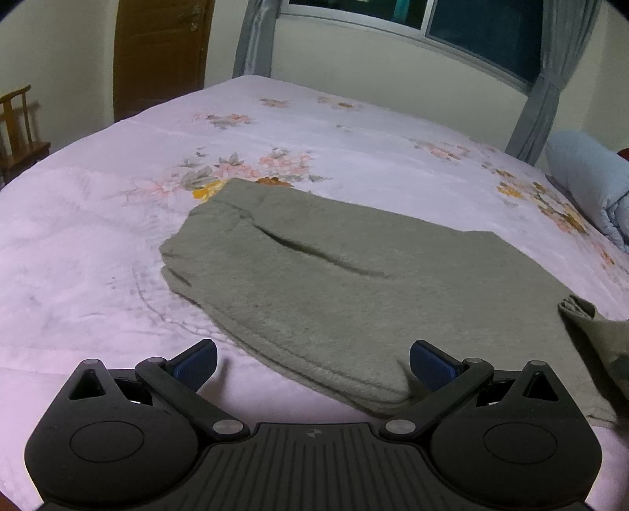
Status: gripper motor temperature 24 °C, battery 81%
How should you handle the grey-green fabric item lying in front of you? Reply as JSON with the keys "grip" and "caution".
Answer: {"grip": "pinch a fold or edge of the fabric between the fingertips", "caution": "lift it slowly and avoid catching the sheet underneath"}
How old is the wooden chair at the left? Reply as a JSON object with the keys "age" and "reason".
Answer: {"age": null, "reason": "a photo can't show how old the chair is"}
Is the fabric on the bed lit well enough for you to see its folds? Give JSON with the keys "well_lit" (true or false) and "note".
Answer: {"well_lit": true, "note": "the room is bright enough that the creases and edges of the fabric are visible"}
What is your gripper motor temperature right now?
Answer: My gripper motor temperature is 24 °C.
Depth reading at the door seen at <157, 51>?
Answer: 50.7 inches.
